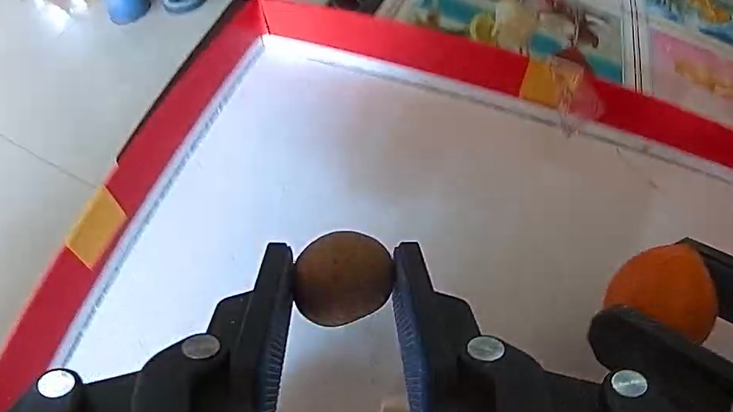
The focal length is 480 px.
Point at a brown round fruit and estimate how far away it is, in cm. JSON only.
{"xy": [342, 276], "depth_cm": 10.9}
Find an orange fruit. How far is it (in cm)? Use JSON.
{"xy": [666, 283], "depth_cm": 10.4}
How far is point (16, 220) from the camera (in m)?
0.996
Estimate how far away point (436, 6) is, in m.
0.253
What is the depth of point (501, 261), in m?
0.155
